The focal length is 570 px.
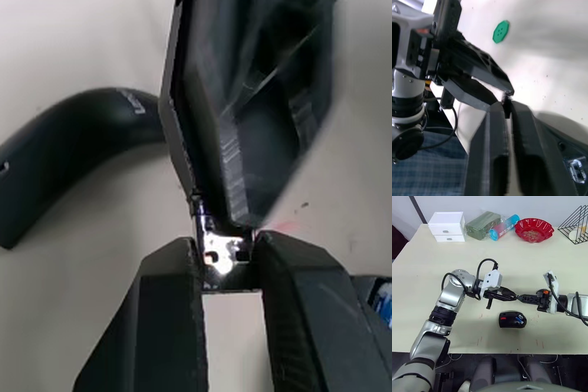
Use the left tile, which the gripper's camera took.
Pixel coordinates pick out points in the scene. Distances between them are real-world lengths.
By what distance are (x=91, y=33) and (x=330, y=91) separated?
0.954 ft

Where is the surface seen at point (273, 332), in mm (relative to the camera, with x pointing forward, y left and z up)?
(90, -12, -22)

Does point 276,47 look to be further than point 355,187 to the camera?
No

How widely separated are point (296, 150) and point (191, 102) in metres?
0.022

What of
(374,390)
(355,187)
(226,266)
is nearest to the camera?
(374,390)

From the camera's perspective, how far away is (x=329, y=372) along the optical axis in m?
0.065

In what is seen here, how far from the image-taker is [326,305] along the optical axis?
0.074 metres

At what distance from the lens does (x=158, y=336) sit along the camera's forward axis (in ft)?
0.230

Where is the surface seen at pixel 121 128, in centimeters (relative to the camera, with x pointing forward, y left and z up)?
(27.0, 3.6, 3.2)

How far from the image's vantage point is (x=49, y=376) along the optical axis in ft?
0.685

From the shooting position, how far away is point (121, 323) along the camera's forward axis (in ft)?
0.243

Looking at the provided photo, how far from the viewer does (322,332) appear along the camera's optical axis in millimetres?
70

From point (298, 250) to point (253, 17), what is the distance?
0.043 meters

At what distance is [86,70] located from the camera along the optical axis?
34.0 centimetres

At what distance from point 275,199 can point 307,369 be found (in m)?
0.040

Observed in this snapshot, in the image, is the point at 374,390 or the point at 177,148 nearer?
the point at 374,390

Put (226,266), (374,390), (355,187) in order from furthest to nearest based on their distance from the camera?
1. (355,187)
2. (226,266)
3. (374,390)

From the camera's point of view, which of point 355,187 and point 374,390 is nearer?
point 374,390

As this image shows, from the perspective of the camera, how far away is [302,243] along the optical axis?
93 mm

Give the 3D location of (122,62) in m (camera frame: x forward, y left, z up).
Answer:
(0.340, 0.044, 0.081)

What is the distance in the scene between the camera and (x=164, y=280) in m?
0.081

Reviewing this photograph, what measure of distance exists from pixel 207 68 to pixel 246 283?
39mm

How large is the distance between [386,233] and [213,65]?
15.4 centimetres
